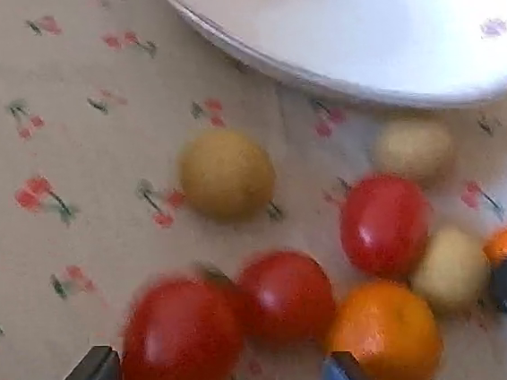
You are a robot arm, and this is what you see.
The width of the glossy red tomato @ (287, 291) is 0.025 meters.
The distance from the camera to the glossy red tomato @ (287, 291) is 0.180 meters.
